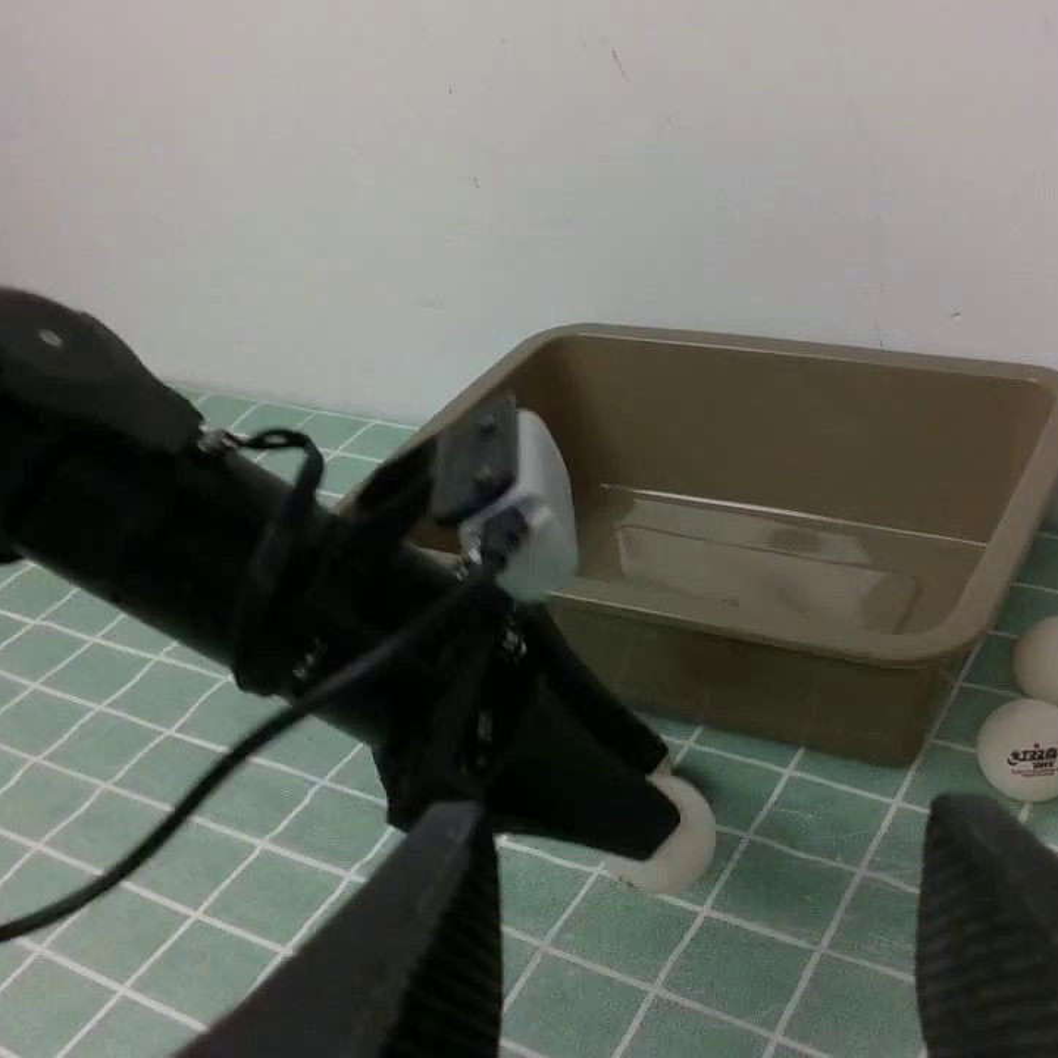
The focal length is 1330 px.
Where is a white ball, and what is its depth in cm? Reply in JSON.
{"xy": [1027, 744], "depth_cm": 51.1}
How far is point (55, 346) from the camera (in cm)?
35.9
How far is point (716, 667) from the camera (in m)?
0.55
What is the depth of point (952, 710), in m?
0.58
